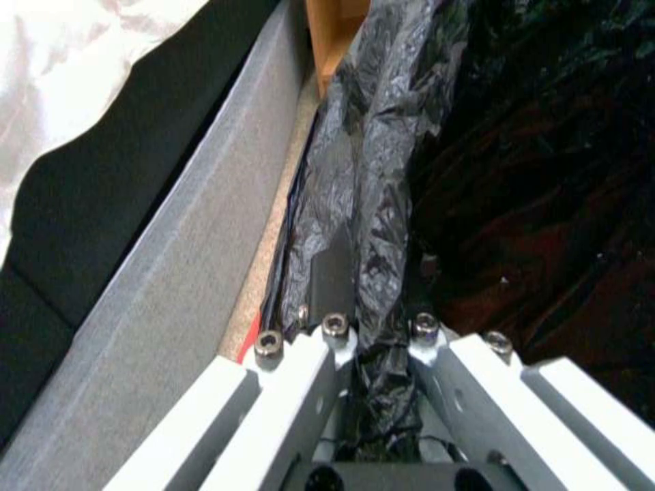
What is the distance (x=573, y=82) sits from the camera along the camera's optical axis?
6.45 inches

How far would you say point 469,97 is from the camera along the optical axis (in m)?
0.16

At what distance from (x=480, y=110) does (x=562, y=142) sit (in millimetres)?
55

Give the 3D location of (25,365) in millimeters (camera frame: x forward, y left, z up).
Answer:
(293, 271, -81)

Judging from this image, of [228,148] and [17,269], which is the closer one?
[17,269]

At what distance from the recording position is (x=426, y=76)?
0.11 m

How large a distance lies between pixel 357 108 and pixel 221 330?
45.2 centimetres

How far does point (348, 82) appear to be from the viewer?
0.14m

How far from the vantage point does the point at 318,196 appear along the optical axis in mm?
132

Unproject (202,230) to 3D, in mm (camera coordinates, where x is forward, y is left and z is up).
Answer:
(469, 177, 16)

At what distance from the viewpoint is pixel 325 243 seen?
12.3 cm

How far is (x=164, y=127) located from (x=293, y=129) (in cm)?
43.1

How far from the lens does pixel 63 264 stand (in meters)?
0.32

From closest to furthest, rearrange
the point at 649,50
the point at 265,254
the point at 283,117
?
1. the point at 649,50
2. the point at 265,254
3. the point at 283,117

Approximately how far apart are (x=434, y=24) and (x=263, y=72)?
0.61 metres

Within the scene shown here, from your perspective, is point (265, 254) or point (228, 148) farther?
point (265, 254)

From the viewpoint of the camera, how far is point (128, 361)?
1.190 feet

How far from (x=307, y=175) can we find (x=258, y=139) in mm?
518

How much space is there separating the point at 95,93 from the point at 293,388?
1.040 feet

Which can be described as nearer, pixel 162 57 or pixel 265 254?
pixel 162 57

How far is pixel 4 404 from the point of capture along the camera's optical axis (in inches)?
10.92

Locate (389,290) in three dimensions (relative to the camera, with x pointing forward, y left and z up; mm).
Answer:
(98, -19, -10)

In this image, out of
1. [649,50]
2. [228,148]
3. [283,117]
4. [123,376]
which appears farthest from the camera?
[283,117]
